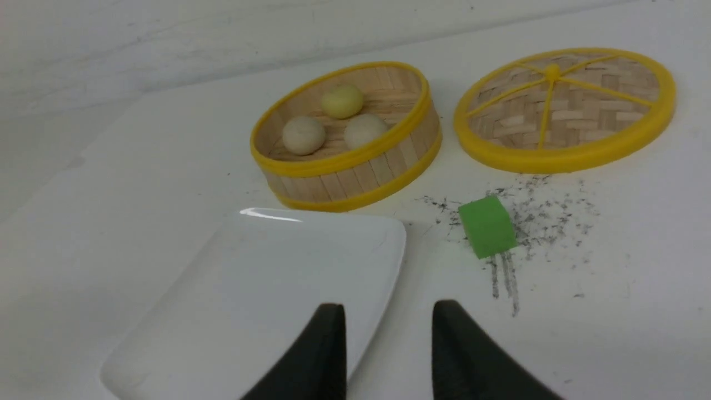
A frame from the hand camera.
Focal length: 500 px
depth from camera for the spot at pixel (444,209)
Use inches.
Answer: 18.0 inches.
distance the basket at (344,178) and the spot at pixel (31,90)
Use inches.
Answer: 35.1 inches.
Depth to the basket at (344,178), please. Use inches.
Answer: 18.5 inches.
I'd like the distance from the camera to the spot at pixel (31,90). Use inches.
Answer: 40.7 inches.
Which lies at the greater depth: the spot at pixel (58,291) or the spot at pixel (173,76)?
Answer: The spot at pixel (173,76).
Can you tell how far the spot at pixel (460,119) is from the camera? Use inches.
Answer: 20.2 inches.
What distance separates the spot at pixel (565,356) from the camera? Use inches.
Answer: 12.7 inches.
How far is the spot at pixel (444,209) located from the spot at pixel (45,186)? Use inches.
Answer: 28.0 inches.
